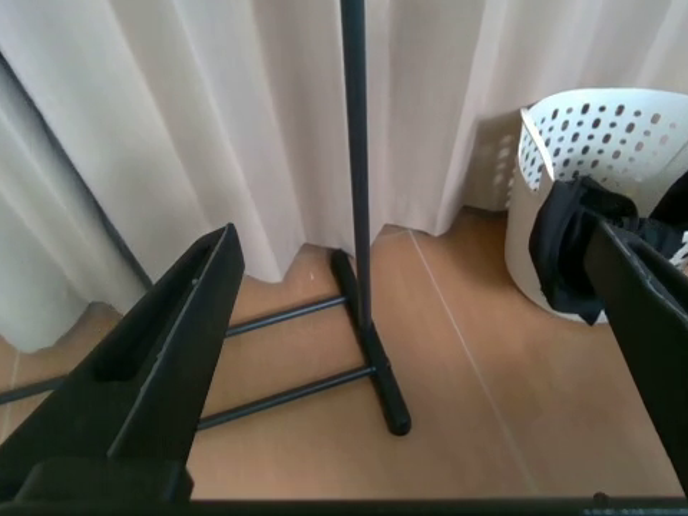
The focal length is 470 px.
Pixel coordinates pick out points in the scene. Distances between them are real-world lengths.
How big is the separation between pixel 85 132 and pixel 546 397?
830 mm

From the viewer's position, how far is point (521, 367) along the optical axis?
0.86 metres

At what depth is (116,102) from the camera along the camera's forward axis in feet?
2.11

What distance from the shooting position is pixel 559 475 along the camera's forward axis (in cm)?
74.3

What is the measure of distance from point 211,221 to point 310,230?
0.21 metres

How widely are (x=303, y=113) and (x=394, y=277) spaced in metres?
0.41

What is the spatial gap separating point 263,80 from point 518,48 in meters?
0.42

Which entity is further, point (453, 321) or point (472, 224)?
point (472, 224)

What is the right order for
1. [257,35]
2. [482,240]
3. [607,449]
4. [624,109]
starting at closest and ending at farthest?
[257,35]
[607,449]
[624,109]
[482,240]

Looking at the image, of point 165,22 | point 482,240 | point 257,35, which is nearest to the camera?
point 165,22

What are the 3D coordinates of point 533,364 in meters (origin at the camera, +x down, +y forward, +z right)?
(0.201, 0.864, 0.359)

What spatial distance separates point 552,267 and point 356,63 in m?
0.42

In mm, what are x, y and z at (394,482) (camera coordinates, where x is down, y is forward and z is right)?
(361, 754, 83)

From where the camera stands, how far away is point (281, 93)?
2.410 feet

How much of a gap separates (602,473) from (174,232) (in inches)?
32.27

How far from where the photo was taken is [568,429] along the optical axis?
30.99 inches

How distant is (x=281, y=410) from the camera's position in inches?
33.02

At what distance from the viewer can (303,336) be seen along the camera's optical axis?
3.036 feet

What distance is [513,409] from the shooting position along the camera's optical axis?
2.672 feet

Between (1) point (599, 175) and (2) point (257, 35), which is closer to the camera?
(2) point (257, 35)

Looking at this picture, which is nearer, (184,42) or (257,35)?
(184,42)

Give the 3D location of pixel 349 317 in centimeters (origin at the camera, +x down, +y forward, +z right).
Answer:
(11.7, 94.4, 1.2)

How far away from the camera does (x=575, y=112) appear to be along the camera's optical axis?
895 mm
